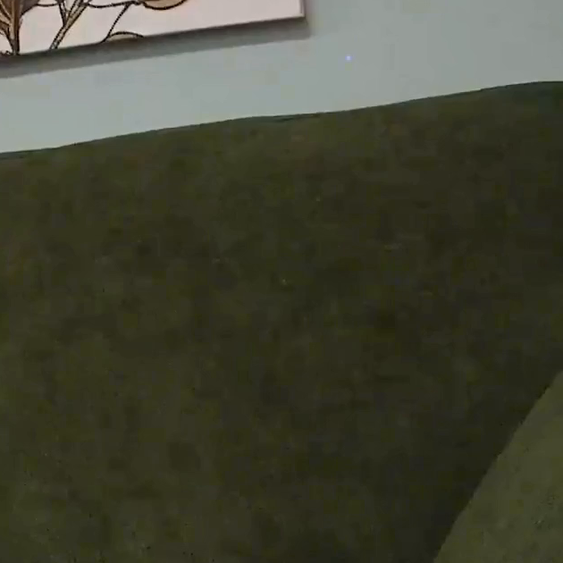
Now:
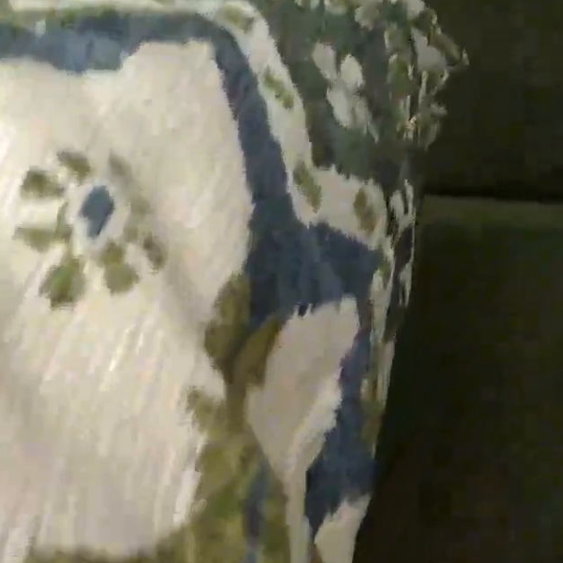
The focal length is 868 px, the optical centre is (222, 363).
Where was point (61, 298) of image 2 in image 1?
out of view
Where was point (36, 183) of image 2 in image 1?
out of view
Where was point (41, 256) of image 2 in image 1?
out of view
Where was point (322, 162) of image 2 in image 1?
out of view
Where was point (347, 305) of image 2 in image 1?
out of view
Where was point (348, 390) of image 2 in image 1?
out of view
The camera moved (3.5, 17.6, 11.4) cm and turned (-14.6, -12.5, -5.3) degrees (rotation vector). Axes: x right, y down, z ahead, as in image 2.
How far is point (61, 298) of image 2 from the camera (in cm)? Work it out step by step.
Same point in image 1: out of view, so can't triangulate
Depth: about 13.5 cm
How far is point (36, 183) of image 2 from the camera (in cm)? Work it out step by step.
Same point in image 1: out of view, so can't triangulate
Depth: about 14.8 cm
